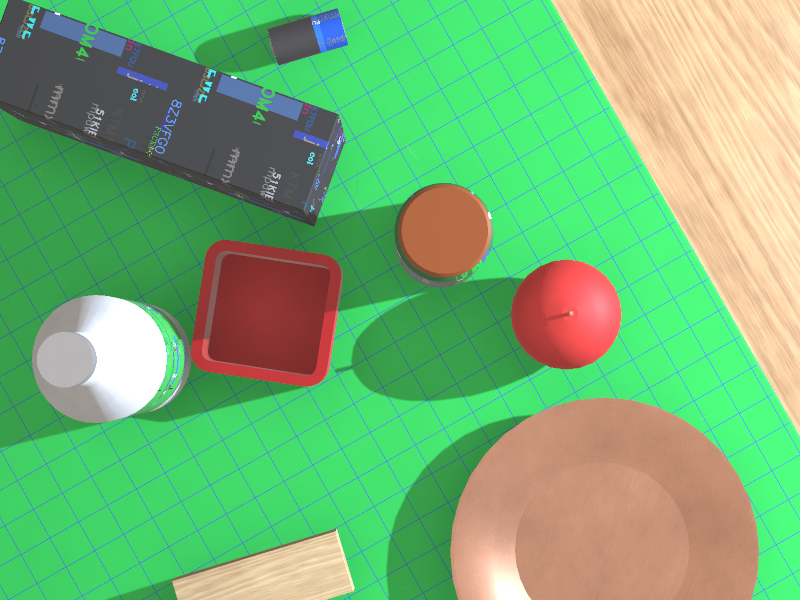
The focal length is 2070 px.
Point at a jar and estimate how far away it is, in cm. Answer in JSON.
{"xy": [443, 234], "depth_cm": 127.6}
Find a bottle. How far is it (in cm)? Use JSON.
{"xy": [110, 358], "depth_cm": 117.8}
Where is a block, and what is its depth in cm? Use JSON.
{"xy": [275, 574], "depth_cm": 138.9}
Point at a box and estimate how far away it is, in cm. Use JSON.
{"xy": [167, 112], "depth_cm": 126.7}
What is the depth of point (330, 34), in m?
1.40
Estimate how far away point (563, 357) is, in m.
1.36
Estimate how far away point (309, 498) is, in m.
1.41
